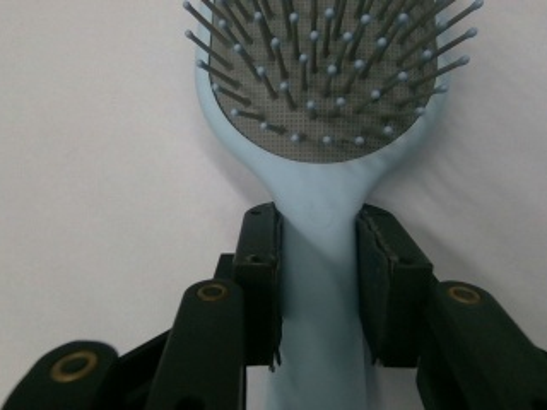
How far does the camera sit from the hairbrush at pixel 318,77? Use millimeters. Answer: 83 millimeters
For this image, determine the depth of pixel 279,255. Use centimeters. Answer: 7.6 centimeters
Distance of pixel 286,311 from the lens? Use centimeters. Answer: 8.4 centimeters
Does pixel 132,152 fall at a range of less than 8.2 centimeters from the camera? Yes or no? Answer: no
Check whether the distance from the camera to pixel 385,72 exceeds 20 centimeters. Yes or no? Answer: no
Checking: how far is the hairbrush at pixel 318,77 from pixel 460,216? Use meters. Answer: 0.060 meters
